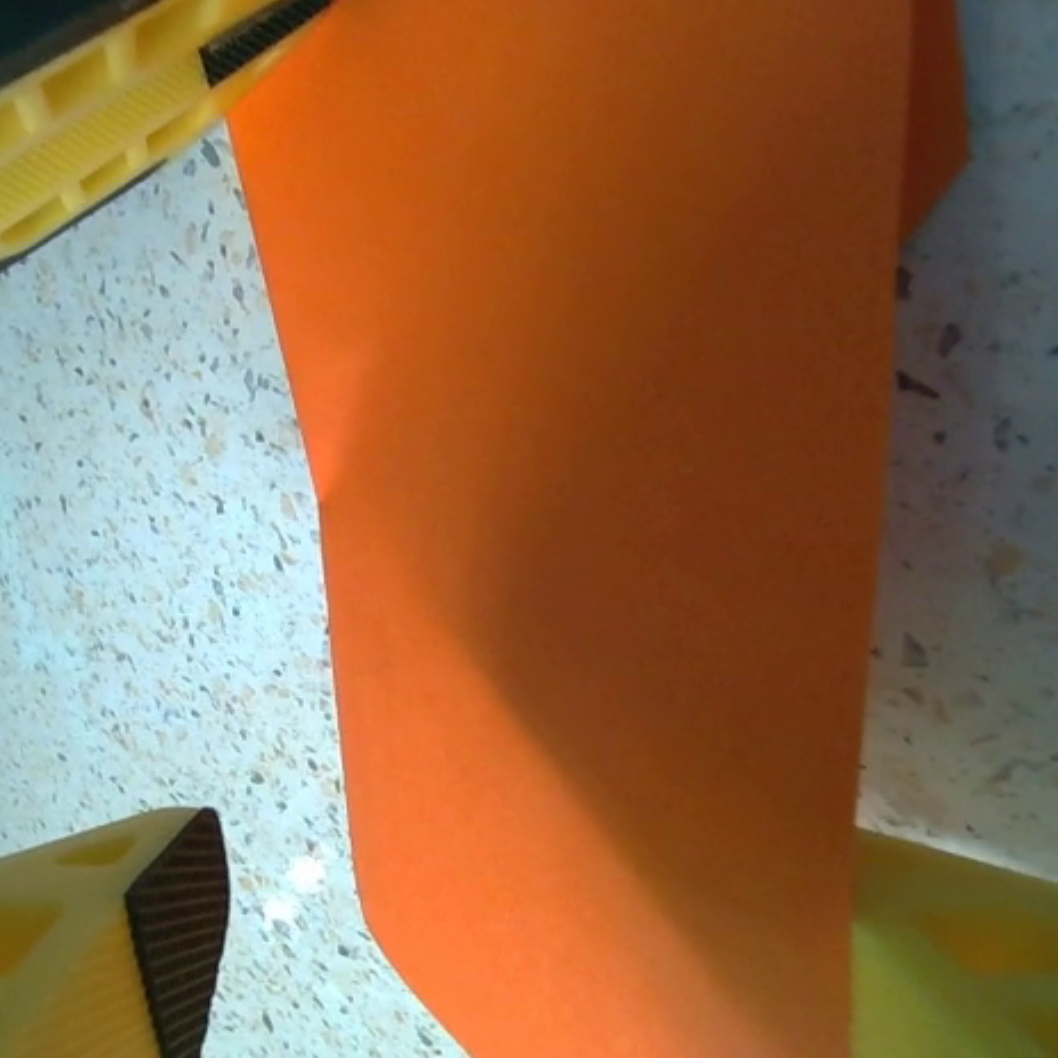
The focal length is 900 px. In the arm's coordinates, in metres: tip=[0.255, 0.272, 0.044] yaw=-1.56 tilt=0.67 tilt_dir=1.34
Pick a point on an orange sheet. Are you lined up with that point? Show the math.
Orange sheet: pixel (575, 208)
Where the gripper would land if lowered straight down: (613, 730)
Offset right in the picture ≈ -0.008 m
Offset up in the picture ≈ 0.063 m
Picture right, in the arm's axes = (cos(yaw), sin(yaw)) = (cos(-1.56), sin(-1.56)) = (0.011, -1.000)
Picture up, in the arm's axes = (-sin(yaw), cos(yaw)) = (1.000, 0.011)
Move = offset right · picture right + offset up · picture up = -0.008 · (0.011, -1.000) + 0.063 · (1.000, 0.011) = (0.063, 0.009) m
New position = tip + move = (0.255, 0.272) + (0.063, 0.009) = (0.318, 0.281) m
Distance to move = √(0.063² + 0.009²) = 0.064 m
Lined up (within 0.02 m)? 0.064 ≥ 0.02, so no
